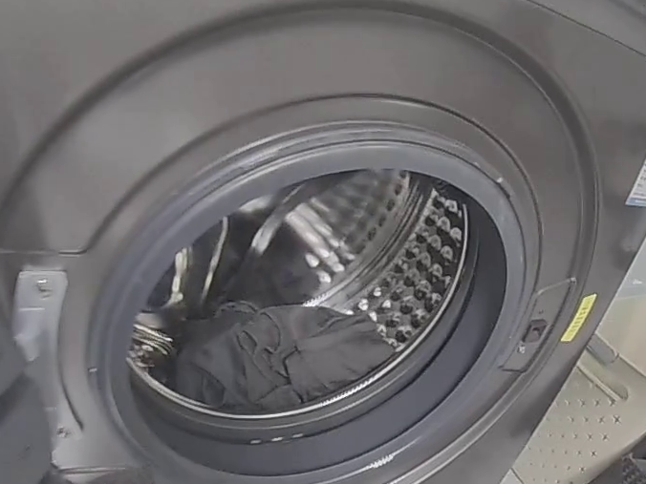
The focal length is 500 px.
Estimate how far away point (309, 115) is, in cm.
25.0
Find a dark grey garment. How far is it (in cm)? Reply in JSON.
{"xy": [253, 358], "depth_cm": 50.2}
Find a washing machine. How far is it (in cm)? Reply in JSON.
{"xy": [297, 52], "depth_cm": 22.9}
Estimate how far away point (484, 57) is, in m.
0.271
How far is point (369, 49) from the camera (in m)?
0.244
